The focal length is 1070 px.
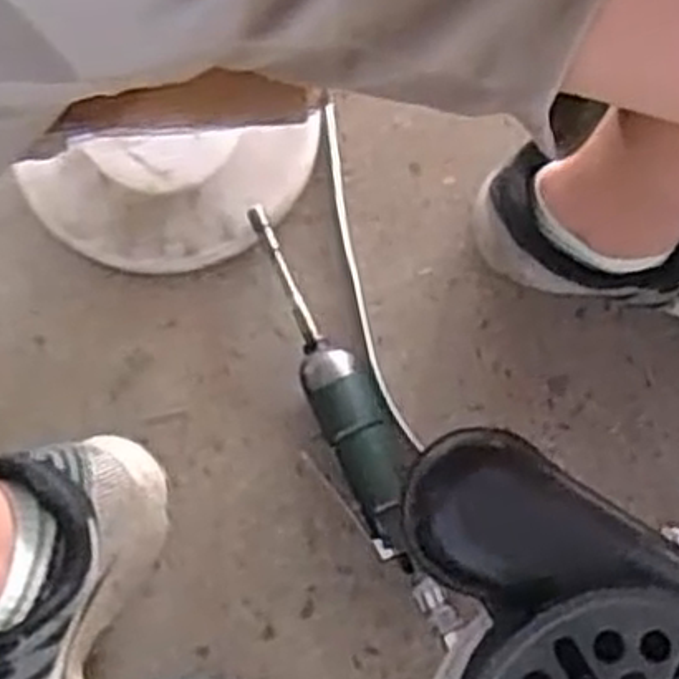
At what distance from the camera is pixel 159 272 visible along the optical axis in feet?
2.532

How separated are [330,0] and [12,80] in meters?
0.128

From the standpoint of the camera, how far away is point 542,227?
0.650 m

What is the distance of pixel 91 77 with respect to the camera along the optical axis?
17.75 inches

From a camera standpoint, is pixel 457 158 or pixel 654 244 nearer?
pixel 654 244

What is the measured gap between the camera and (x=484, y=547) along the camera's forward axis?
0.468 meters

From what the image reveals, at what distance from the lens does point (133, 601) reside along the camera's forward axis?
73.3cm

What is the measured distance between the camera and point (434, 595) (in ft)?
2.233

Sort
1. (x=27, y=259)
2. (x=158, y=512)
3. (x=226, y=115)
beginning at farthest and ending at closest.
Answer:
(x=27, y=259)
(x=158, y=512)
(x=226, y=115)

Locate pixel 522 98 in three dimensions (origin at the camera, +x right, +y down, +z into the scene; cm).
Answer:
(7.1, -9.3, 41.1)

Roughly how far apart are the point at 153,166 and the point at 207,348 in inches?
5.00

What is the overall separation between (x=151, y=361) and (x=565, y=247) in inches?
11.78

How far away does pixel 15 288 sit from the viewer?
0.781 metres

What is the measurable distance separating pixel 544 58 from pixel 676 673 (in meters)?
0.239

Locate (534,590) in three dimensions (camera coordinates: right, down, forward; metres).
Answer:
(0.084, 0.109, 0.455)

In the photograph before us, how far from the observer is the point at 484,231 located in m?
0.739

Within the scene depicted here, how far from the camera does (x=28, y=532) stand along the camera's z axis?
64.1 cm

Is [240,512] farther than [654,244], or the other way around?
[240,512]

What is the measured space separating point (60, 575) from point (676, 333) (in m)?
0.420

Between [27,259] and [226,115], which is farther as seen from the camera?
[27,259]

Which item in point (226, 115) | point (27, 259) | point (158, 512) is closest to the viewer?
point (226, 115)

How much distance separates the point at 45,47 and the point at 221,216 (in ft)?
1.101

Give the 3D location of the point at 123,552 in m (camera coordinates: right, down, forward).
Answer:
(-0.133, 0.134, 0.700)
